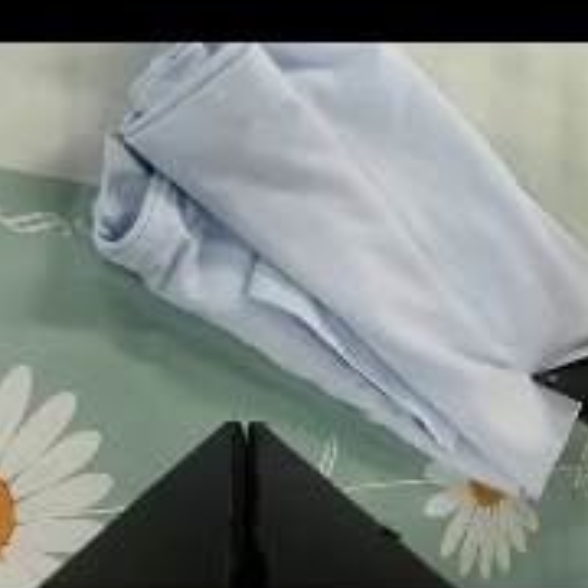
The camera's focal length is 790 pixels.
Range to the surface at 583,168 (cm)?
It's roughly 57.5 cm from the lens.
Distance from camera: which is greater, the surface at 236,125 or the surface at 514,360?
The surface at 514,360 sits farther back.
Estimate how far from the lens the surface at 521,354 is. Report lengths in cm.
It's roughly 45.9 cm from the lens.
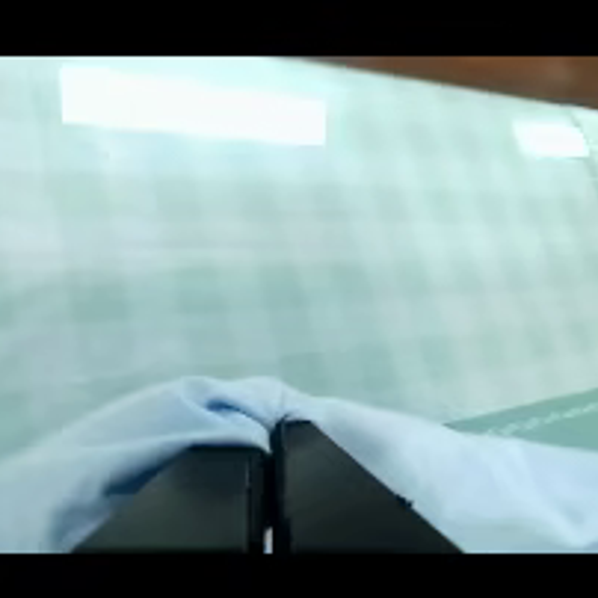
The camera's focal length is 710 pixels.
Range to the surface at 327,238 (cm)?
It's roughly 64.7 cm from the lens.
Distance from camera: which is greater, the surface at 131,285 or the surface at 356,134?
The surface at 356,134 sits farther back.
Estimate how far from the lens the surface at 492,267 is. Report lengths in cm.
It's roughly 77.1 cm from the lens.
